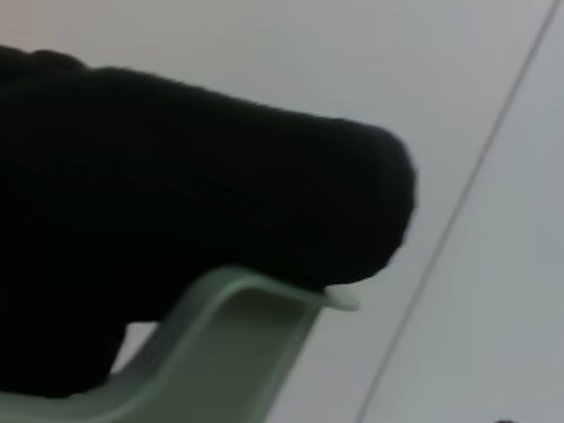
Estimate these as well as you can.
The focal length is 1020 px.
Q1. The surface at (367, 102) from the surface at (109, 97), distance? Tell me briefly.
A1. About 15.2 inches, straight-line.

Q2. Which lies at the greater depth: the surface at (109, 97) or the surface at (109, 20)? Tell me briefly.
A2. The surface at (109, 20) sits farther back.

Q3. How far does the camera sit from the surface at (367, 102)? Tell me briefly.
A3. Close to 22.7 inches.

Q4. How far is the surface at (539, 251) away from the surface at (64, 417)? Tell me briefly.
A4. The distance is about 24.0 inches.

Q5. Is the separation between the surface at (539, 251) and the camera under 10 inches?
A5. No

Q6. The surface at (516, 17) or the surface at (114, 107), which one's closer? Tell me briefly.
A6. The surface at (114, 107) is closest.

